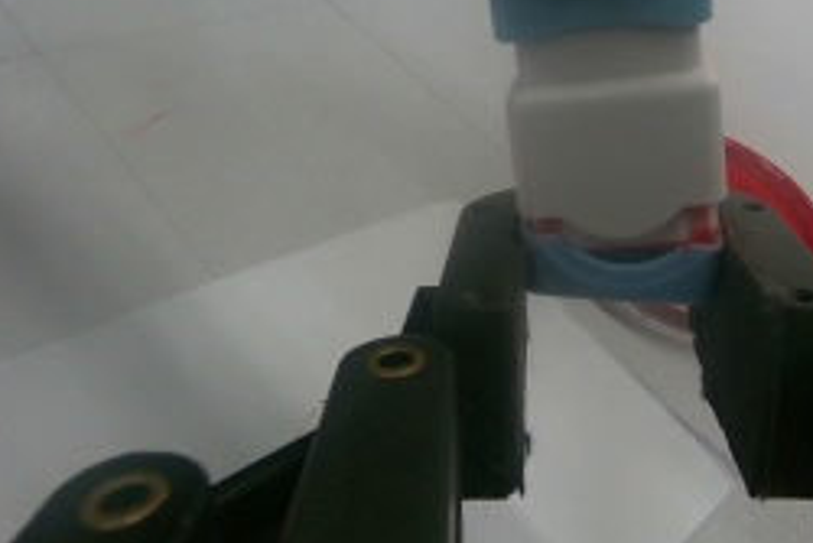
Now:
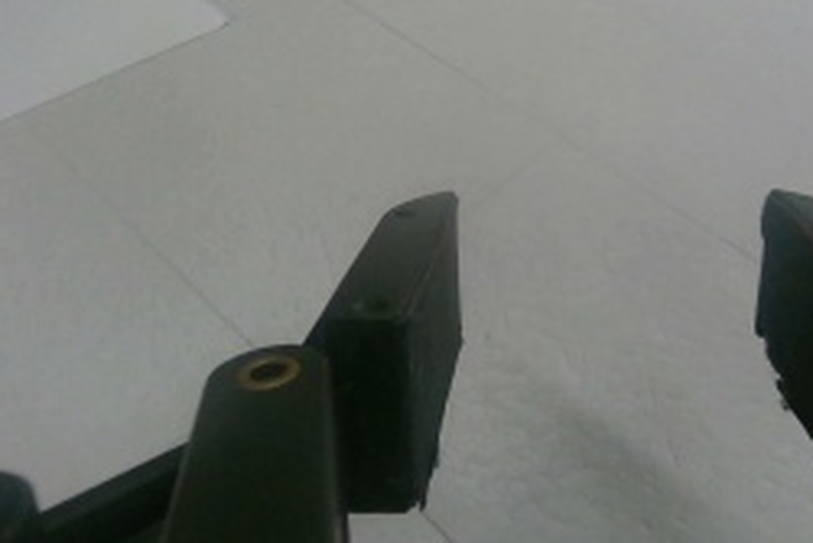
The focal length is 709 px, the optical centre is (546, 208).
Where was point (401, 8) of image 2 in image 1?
out of view
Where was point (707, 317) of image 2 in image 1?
out of view
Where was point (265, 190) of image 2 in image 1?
out of view
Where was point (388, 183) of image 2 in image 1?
out of view
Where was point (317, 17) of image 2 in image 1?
out of view
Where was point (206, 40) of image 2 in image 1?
[723, 524]
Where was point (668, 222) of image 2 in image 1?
out of view
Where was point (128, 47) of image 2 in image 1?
[636, 533]
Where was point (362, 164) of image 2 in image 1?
out of view
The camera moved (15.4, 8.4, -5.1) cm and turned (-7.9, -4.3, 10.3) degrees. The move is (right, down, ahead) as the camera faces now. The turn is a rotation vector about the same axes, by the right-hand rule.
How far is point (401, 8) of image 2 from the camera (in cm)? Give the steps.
In image 1: out of view, so can't triangulate
Estimated depth ≈ 22.0 cm
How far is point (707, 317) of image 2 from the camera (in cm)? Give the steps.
In image 1: out of view, so can't triangulate
Estimated depth ≈ 15.5 cm
